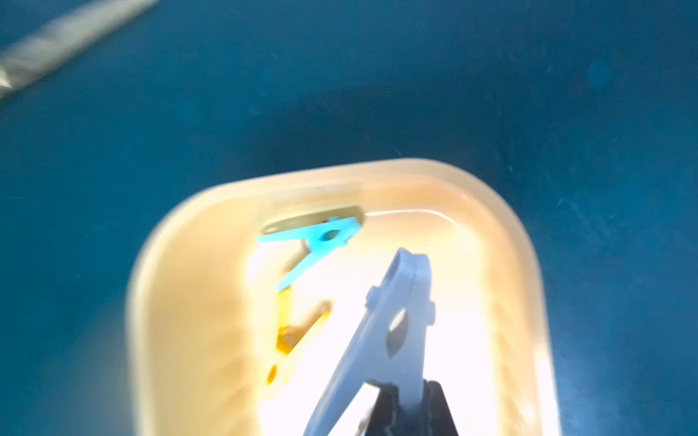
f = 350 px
Operator: From this vantage point, how far off is the blue clothespin seen at (324,235)? Roughly is fine. Say it as you would aloud.
Robot: two hundred eight millimetres
Operator: Straight-line distance, the yellow clothespin seen at (290,330) to the spot at pixel (312,17)? Roughly is fine. Say it as you would aloud.
Robot: one hundred seventy-six millimetres
Operator: From the camera, how far is the spot at pixel (601,30)? Roughly is fine. Say it as you would aloud.
Robot: one hundred eighty-one millimetres
Operator: How far back from the lens is the yellow clothespin seen at (290,330)? Roughly is fine. Say it as you would aloud.
Robot: two hundred fifteen millimetres
Operator: Camera-to-spot at pixel (551,31) range? Roughly is fine. Say it as you would aloud.
Robot: one hundred eighty-seven millimetres
Operator: Please report the distance between the lens and the grey clothespin seen at (390,330). Roughly is fine. Say it as you would aloud.
Robot: eighty-eight millimetres
